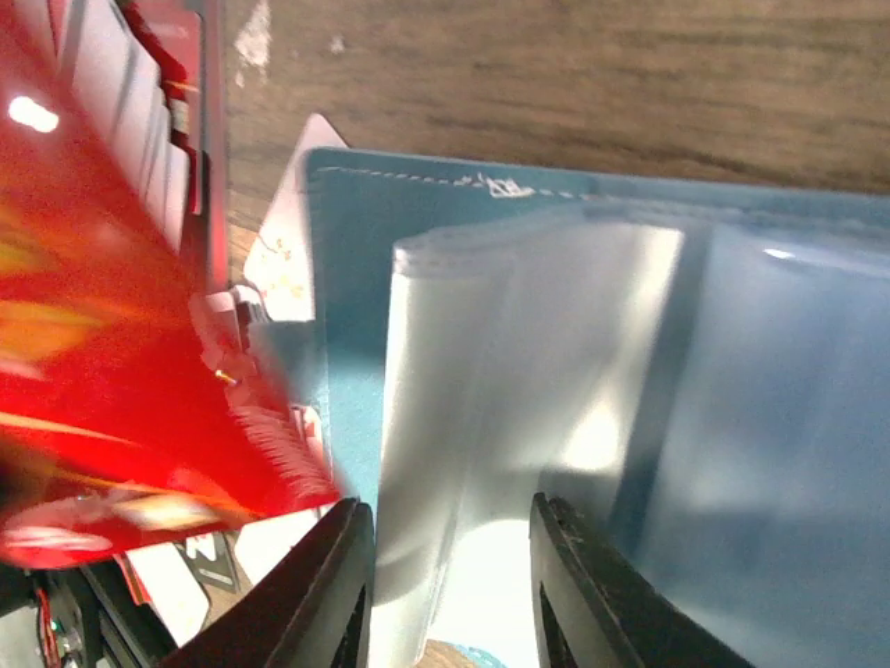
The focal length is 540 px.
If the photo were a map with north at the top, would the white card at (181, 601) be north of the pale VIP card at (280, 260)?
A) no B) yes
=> A
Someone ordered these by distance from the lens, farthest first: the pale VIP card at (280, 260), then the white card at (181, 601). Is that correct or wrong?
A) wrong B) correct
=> A
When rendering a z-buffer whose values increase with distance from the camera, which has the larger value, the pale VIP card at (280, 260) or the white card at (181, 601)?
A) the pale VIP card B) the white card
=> B
